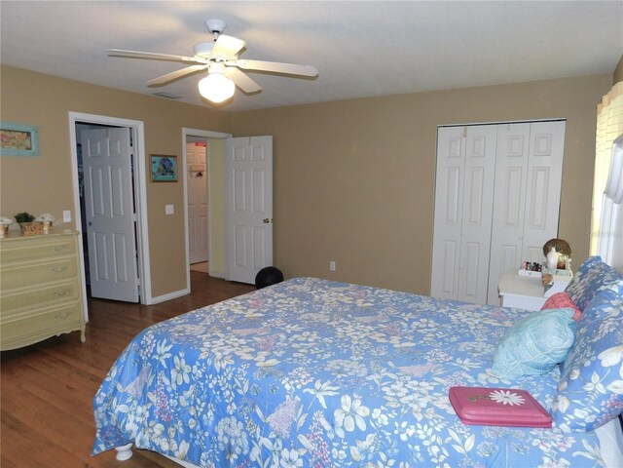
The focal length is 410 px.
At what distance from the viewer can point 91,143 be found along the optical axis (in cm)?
501

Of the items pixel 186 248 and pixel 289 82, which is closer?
pixel 289 82

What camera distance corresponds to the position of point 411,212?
4.77m

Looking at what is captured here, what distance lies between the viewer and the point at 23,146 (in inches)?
147

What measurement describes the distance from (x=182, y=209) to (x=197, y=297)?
1.15 m

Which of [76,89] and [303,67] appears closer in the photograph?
[303,67]

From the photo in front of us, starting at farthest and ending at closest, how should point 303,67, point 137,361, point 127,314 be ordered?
point 127,314
point 303,67
point 137,361

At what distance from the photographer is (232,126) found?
593 cm

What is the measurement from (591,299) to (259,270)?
4.39 metres

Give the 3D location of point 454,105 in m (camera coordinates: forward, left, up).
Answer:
(4.41, -1.52, 1.36)

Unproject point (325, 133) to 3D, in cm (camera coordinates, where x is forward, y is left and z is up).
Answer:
(520, -18, 126)

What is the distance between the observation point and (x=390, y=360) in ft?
6.06

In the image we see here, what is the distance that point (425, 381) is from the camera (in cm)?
166

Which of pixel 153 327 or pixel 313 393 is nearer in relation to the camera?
pixel 313 393

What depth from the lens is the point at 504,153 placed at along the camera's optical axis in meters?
4.24

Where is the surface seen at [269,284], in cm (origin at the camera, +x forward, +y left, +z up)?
(534, 54, -65)

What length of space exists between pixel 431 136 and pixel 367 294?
245cm

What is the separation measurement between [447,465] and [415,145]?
3.81 m

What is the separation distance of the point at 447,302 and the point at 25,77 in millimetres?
4037

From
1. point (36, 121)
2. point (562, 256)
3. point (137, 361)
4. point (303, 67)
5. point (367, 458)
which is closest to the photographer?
point (367, 458)

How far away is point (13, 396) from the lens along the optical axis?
2883mm

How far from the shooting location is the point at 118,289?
5.03m

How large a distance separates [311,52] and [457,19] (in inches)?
43.4
